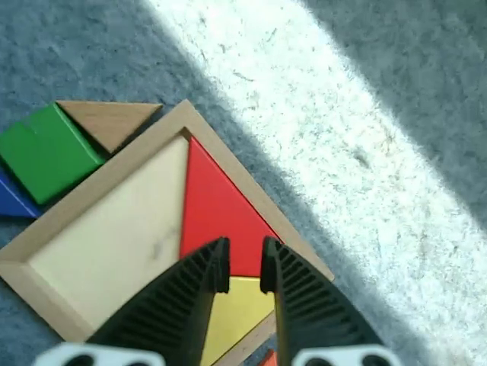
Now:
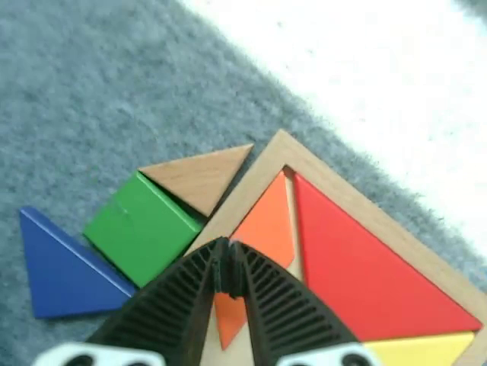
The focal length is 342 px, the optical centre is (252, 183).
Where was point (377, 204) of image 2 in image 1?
[252, 174]
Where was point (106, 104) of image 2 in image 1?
[39, 40]
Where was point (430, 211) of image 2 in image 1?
[291, 187]
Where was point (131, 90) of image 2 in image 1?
[64, 35]
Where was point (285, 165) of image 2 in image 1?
[184, 128]
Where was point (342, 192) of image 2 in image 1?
[225, 157]
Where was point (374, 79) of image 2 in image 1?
[266, 80]
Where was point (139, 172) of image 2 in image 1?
[56, 104]
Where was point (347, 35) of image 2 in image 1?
[252, 42]
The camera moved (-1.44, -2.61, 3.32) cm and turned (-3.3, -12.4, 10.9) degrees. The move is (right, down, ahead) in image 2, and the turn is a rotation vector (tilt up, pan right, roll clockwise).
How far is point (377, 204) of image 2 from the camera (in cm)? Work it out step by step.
In image 1: (252, 174)
Lens distortion: small
With the camera's turn undone = (252, 174) rotated by (3.3, 12.4, -10.9) degrees = (323, 147)
Parallax in y = 147 - 204 = -57 px
Pixels from centre = 147 - 183 = -36 px
Depth = (focal length * move down - pixels from centre * move ahead) / parallax = (342 * (-2.61) - (-36) * 3.32) / (-57) = (-892.62 - (-119.52)) / (-57) = -773.1 / (-57) = 13.6 cm
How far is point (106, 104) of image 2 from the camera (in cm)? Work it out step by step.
In image 1: (39, 40)
Lens distortion: small
With the camera's turn undone = (39, 40) rotated by (3.3, 12.4, -10.9) degrees = (105, 66)
Parallax in y = 66 - 104 = -38 px
Pixels from centre = 66 - 183 = -117 px
Depth = (focal length * move down - pixels from centre * move ahead) / parallax = (342 * (-2.61) - (-117) * 3.32) / (-38) = (-892.62 - (-388.44)) / (-38) = -504.18 / (-38) = 13.3 cm
